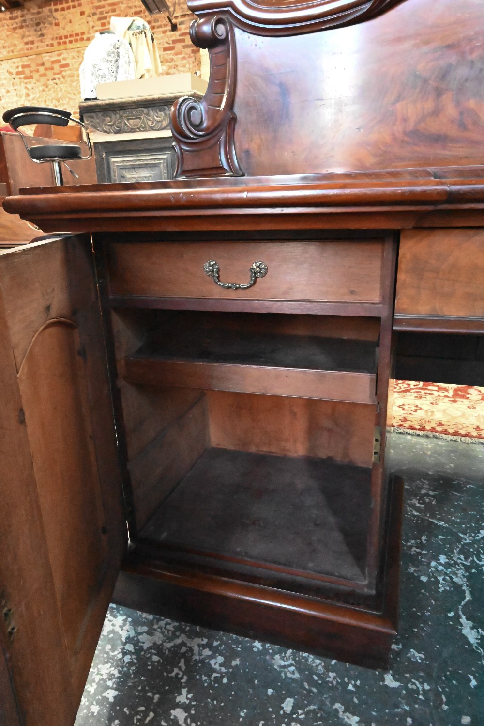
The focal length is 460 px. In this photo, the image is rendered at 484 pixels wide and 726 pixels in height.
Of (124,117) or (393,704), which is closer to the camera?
(393,704)

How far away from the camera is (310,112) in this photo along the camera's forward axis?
980mm

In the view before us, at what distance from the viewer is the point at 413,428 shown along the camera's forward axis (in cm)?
204

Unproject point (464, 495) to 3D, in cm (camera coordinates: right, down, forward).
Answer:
(76, 46, 159)

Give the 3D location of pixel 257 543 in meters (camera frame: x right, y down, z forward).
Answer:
(0.04, 0.47, 1.21)

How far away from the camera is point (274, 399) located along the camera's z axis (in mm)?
1634

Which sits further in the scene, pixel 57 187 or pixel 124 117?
pixel 124 117

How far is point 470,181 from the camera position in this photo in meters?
0.69

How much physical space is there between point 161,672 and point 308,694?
32cm

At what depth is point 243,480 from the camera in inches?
60.1

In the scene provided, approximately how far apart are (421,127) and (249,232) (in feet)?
1.30

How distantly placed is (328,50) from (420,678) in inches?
52.1

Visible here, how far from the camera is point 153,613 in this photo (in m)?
1.19

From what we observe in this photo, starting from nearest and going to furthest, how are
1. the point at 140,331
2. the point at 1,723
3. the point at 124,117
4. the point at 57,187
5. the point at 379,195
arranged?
the point at 1,723, the point at 379,195, the point at 57,187, the point at 140,331, the point at 124,117

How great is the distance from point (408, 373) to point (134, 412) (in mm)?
957

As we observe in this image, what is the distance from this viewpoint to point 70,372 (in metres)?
0.87

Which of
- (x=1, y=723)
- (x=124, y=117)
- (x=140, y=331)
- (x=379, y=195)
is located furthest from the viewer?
(x=124, y=117)

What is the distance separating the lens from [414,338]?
5.08ft

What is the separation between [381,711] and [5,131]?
3853 millimetres

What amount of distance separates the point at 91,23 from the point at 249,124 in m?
6.44

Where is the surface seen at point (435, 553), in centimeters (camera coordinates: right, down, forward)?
(56, 55, 132)

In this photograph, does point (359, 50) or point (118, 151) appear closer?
point (359, 50)

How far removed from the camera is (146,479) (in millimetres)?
1251
